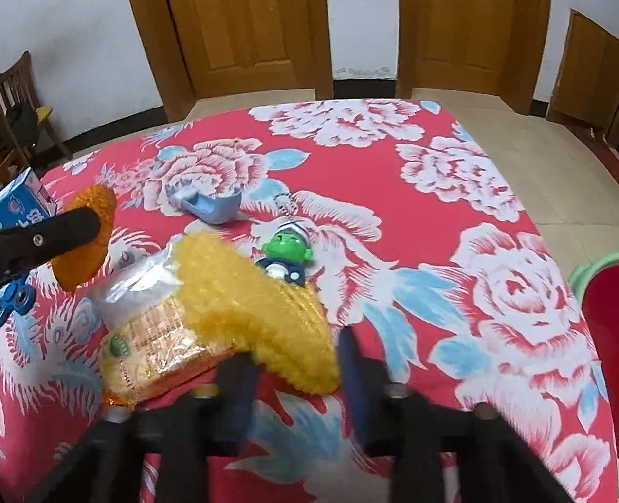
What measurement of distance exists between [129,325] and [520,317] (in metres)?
0.218

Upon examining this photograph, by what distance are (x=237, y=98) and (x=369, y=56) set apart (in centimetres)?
83.4

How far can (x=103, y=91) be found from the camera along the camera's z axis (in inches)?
52.03

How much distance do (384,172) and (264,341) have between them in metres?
0.173

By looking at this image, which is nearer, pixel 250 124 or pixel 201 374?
pixel 201 374

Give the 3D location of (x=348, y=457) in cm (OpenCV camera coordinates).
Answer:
(1.8, 9.0, 10.8)

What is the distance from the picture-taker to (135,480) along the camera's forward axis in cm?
4.9

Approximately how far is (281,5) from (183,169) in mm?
1596

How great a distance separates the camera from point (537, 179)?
3.453 ft

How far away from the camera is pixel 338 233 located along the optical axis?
0.187 metres

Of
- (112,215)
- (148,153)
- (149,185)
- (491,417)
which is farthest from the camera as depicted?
(148,153)

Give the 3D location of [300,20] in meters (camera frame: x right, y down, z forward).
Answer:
(-0.031, -1.272, 1.279)

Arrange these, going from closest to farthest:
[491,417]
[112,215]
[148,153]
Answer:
[491,417] → [112,215] → [148,153]

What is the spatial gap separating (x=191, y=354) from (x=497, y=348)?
0.156 m

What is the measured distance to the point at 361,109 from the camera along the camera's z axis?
0.975ft

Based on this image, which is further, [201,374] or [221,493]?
[201,374]

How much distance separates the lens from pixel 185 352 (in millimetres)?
126

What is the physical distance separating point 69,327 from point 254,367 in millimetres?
164

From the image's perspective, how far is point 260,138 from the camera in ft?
0.896

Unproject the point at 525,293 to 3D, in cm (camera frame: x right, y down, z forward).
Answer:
(13.4, 2.5, 14.8)

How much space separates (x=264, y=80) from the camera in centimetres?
160.8

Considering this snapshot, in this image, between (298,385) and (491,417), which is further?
(298,385)

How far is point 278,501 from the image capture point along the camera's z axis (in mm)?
97
